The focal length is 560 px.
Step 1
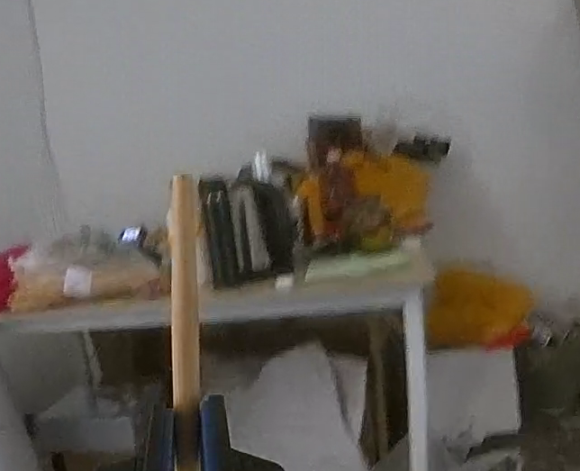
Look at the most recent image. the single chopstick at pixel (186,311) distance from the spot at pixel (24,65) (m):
2.76
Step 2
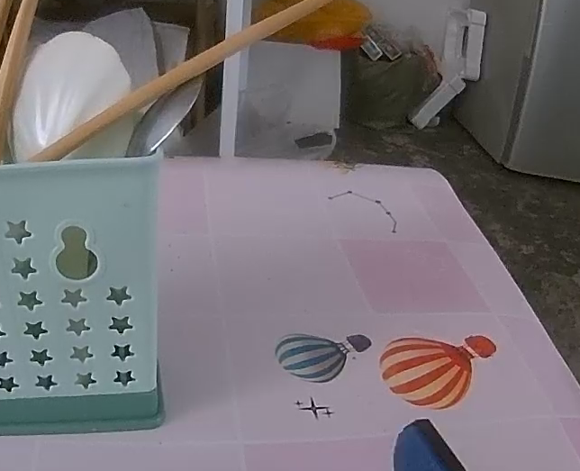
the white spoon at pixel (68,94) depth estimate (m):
0.21
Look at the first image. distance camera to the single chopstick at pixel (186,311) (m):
0.15
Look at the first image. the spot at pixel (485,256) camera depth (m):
2.14
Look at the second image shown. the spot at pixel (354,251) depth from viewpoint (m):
0.43
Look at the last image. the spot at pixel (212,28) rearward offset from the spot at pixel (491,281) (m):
1.27
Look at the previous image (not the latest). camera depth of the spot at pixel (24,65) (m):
2.44
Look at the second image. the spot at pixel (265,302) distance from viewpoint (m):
0.36
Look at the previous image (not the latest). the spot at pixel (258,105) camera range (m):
2.31
